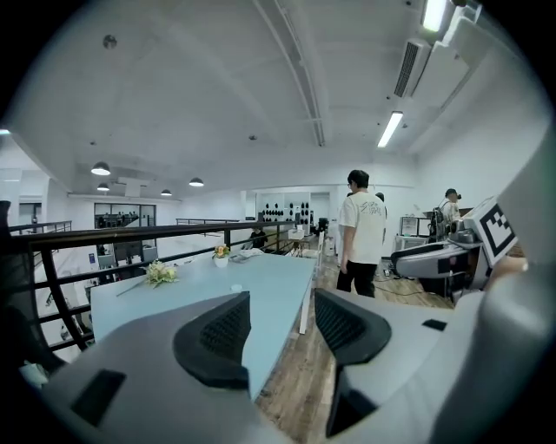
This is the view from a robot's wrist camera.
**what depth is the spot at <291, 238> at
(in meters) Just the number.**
2.209

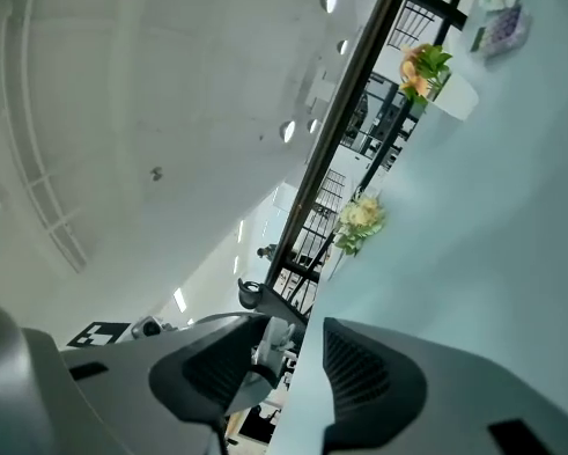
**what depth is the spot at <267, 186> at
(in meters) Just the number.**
5.119

